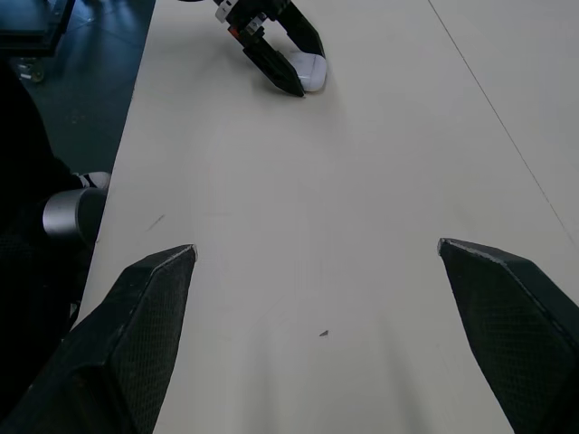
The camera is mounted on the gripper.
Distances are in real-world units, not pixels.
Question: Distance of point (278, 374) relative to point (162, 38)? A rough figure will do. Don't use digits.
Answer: Thirty-nine centimetres.

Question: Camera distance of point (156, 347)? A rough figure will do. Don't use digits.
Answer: Seven centimetres.

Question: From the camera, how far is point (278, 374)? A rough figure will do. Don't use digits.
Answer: Twenty-three centimetres.

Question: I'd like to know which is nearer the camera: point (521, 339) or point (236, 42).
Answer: Point (521, 339).

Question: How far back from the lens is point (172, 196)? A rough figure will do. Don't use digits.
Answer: Thirty centimetres.

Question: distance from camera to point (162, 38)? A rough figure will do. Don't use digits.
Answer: Forty-one centimetres.

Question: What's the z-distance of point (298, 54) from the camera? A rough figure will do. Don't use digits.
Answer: Thirty-nine centimetres.

